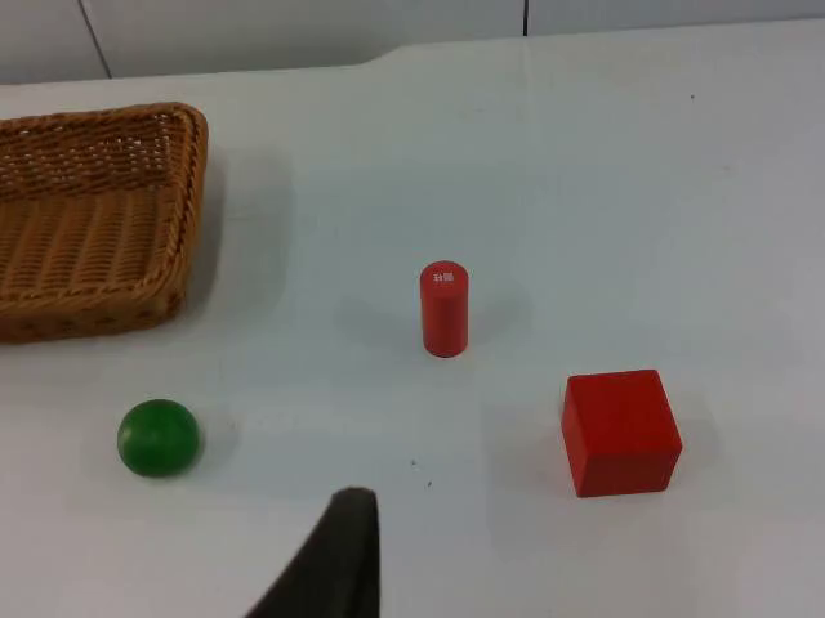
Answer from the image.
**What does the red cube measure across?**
6.2cm.

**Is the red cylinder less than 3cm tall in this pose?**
Nope.

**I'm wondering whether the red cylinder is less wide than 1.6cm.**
Nope.

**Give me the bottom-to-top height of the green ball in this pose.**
3.9cm.

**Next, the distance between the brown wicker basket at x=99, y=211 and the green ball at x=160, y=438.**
24.5cm.

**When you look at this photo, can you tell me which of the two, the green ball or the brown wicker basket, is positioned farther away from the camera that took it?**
The brown wicker basket.

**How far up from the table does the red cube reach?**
5.0cm.

